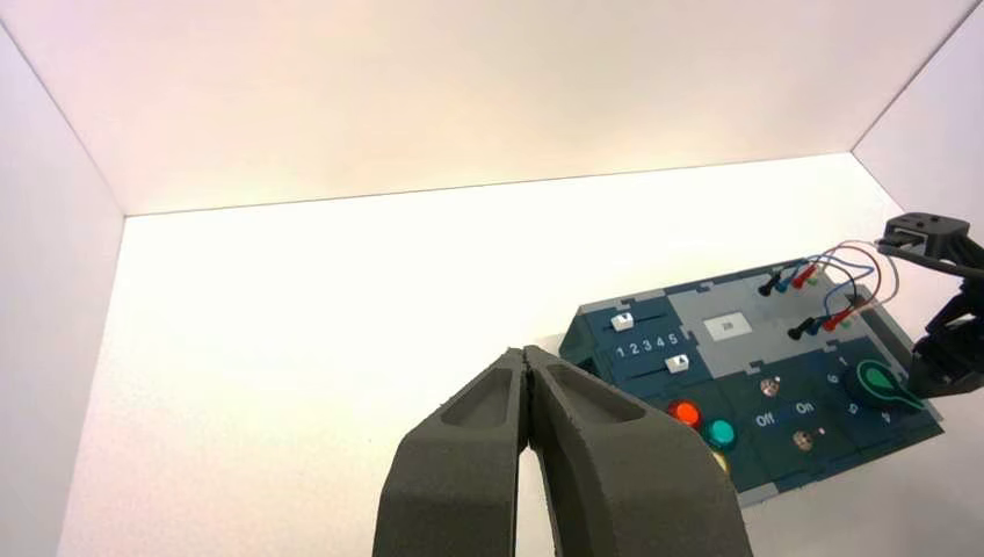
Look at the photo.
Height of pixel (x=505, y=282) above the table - 0.000 metres.
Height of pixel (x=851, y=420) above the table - 0.086 metres.
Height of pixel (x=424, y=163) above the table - 0.050 metres.
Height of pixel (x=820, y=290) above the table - 0.086 metres.
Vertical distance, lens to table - 0.509 metres.
